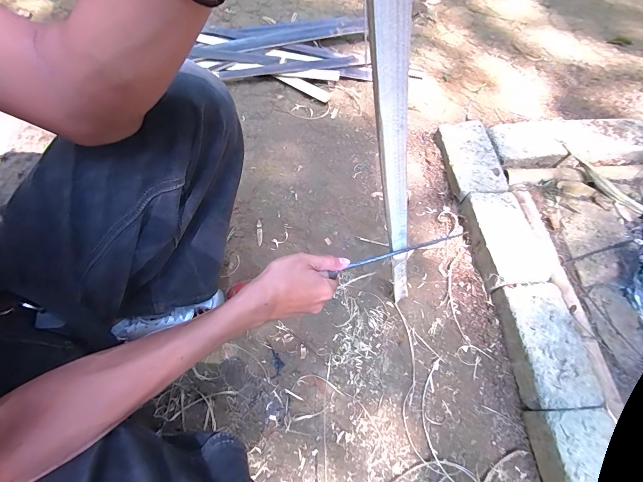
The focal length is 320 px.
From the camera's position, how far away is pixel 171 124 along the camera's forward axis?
0.29 meters

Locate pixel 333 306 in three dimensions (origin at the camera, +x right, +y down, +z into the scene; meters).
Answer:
(0.024, 0.132, 0.643)

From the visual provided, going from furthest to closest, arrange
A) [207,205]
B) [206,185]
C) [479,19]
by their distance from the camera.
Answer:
[479,19]
[207,205]
[206,185]

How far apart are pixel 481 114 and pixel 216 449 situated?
0.98 meters

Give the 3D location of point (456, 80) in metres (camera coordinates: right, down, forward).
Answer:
(0.414, -0.493, 0.972)

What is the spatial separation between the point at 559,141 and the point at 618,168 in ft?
0.54

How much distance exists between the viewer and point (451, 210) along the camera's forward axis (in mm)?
727

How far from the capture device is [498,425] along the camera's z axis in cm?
55.1

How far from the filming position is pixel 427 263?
0.69m

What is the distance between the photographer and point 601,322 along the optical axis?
0.59m

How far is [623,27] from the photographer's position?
1.20 m

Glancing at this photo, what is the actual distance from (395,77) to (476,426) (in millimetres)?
585

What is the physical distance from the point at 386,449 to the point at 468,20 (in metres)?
1.40

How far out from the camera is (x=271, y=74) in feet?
3.05

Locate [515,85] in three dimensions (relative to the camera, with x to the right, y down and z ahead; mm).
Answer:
(598, -478, 980)

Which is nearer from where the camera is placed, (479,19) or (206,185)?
(206,185)

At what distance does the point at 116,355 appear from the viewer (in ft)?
0.96

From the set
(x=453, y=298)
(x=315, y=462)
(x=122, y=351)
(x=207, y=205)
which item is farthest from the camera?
(x=453, y=298)

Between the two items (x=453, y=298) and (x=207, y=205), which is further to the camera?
(x=453, y=298)

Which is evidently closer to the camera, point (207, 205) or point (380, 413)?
point (207, 205)

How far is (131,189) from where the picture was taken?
313 millimetres

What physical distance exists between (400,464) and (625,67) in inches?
55.37

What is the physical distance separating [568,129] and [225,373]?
95.7 centimetres
